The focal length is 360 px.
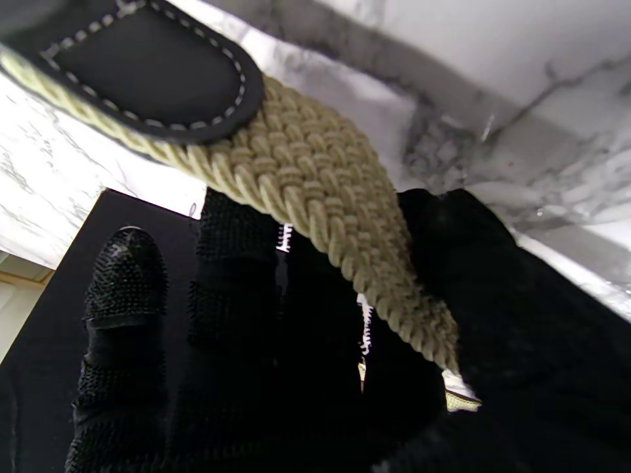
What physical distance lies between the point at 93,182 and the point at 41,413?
11.2cm

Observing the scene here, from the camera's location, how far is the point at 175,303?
6.97 inches

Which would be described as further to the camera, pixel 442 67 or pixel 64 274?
pixel 64 274

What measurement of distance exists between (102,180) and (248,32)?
0.439 feet

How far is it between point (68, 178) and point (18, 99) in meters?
0.059

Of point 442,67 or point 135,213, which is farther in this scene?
point 135,213

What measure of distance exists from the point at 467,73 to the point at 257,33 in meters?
0.050

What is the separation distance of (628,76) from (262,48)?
7.9 centimetres

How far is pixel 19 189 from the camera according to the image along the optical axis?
22.4 centimetres

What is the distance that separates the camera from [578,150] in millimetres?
94

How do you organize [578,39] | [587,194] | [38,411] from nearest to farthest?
[578,39] < [587,194] < [38,411]

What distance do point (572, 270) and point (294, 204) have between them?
0.410 feet

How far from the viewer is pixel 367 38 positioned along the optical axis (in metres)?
0.082

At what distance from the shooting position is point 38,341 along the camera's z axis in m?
0.154

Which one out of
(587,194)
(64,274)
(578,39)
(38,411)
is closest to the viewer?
(578,39)

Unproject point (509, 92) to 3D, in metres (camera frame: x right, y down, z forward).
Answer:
(0.044, -0.033, 0.085)

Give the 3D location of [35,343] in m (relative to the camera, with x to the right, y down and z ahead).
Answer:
(-0.126, 0.048, 0.154)

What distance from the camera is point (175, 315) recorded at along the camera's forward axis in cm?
17.5

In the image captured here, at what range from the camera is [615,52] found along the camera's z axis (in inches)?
2.84

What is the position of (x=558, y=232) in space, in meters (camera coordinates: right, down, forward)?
(0.081, -0.001, 0.124)

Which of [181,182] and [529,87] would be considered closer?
[529,87]

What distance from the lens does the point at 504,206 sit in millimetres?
120

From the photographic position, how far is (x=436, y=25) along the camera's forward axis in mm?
76
